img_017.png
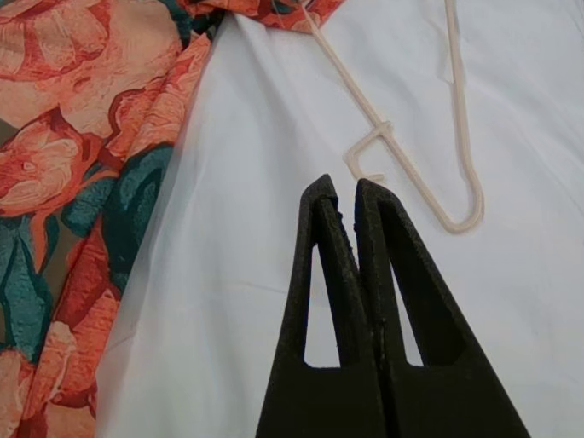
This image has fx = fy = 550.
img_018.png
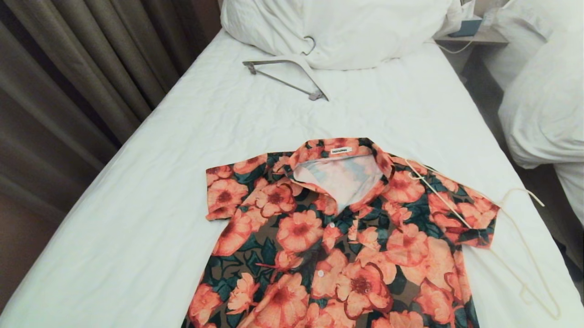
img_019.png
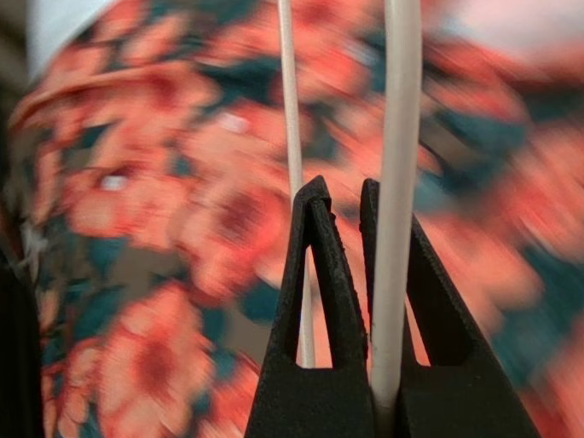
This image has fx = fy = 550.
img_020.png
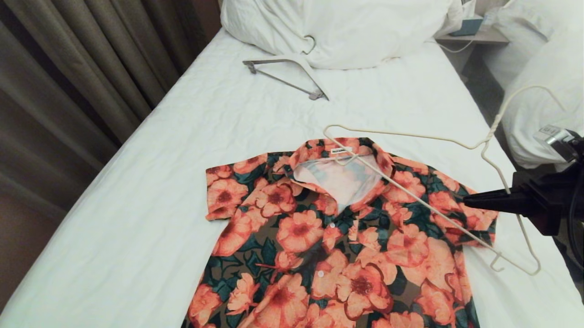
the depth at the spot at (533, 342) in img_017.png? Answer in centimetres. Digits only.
24.5
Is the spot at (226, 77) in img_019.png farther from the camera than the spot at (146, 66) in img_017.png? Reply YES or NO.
YES
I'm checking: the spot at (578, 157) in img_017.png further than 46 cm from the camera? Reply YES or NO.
NO
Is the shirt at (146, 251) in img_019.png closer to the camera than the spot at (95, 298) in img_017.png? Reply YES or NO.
NO
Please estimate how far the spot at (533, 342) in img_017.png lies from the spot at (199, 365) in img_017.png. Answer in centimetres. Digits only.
15.1
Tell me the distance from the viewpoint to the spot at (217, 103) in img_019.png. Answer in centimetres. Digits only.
40.3
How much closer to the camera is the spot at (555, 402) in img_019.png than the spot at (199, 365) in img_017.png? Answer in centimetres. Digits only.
4.7
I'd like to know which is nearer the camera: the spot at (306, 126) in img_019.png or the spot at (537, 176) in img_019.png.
spot at (537, 176) in img_019.png
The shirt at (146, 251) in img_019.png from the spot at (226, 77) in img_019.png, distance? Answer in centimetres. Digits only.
13.6
